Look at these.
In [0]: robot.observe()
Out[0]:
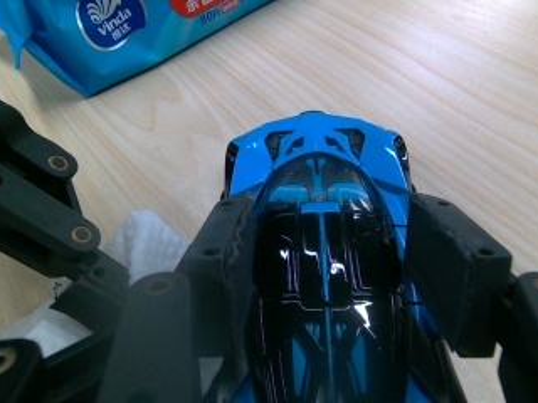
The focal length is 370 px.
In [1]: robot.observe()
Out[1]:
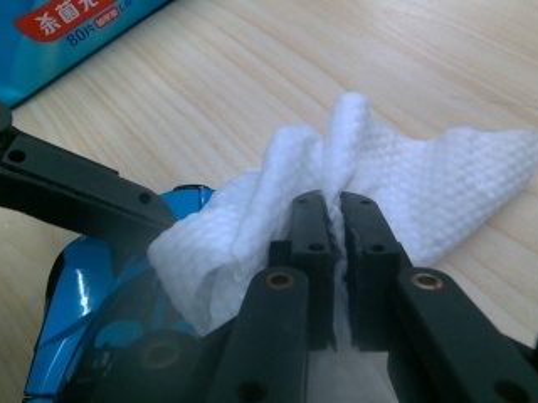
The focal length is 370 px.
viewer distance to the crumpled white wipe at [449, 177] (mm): 95
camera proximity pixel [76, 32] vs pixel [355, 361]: pixel [355, 361]
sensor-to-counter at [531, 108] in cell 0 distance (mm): 162
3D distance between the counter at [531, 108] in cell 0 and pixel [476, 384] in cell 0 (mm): 130
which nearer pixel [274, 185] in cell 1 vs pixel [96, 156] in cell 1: pixel [274, 185] in cell 1
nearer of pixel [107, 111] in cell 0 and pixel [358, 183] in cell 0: pixel [358, 183] in cell 0
